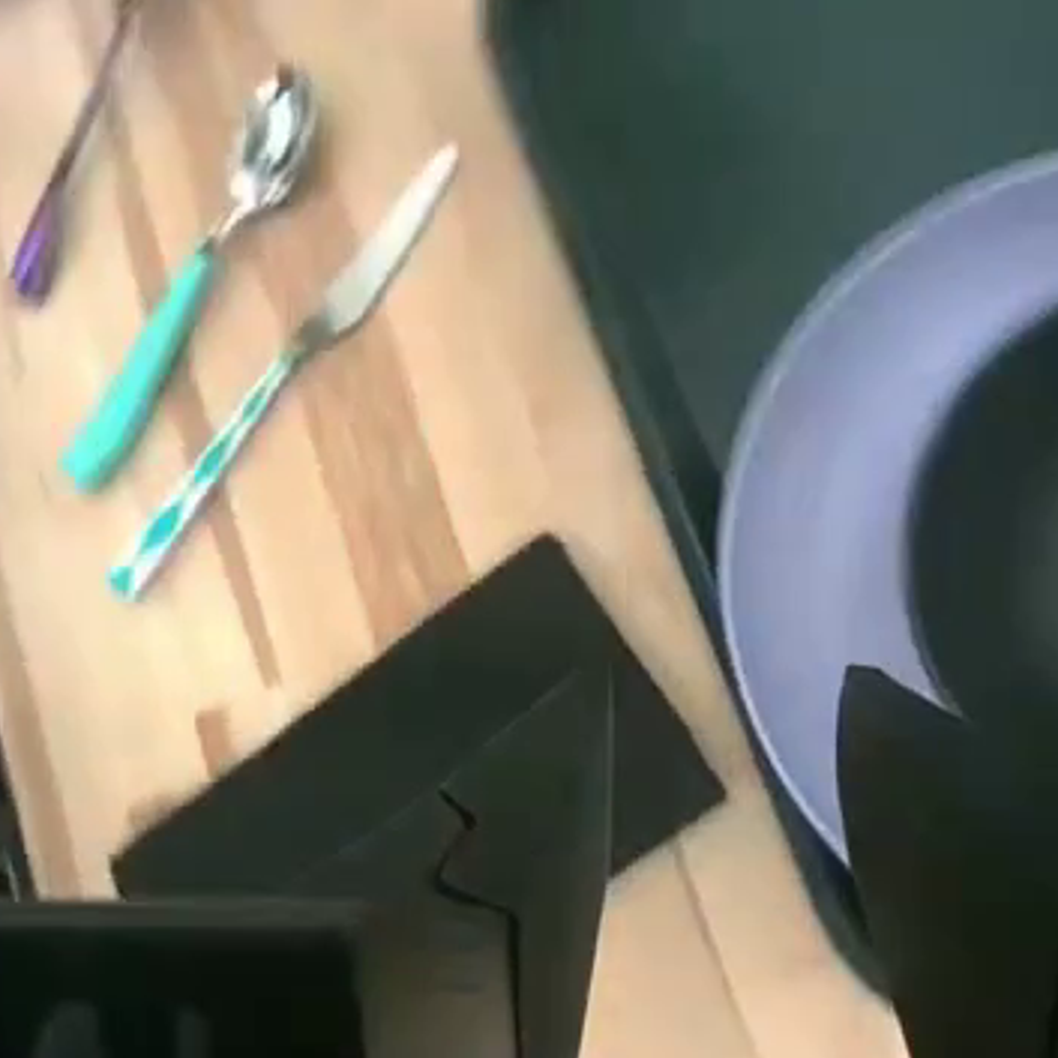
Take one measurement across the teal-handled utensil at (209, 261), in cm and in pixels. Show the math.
Real span: about 19.4 cm
Edges: (89, 489), (305, 81)
Span in the image = sqrt((305 - 89)^2 + (489 - 81)^2) = 462 px
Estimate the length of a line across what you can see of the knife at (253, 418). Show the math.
Real span: about 22.6 cm
Edges: (115, 592), (457, 164)
Span in the image = sqrt((457 - 115)^2 + (592 - 164)^2) = 548 px
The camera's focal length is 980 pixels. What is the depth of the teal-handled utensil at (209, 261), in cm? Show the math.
Depth = focal length * real span / span in the image = 980 * 19.4 / 462 = 41.2 cm
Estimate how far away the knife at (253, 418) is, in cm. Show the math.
Depth = focal length * real span / span in the image = 980 * 22.6 / 548 = 40.4 cm
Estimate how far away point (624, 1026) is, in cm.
34.4
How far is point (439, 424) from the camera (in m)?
0.384
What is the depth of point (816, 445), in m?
0.320
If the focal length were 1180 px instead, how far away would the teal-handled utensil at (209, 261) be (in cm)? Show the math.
Depth = focal length * real span / span in the image = 1180 * 19.4 / 462 = 49.5 cm
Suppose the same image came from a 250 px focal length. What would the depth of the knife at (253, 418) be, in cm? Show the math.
Depth = focal length * real span / span in the image = 250 * 22.6 / 548 = 10.3 cm
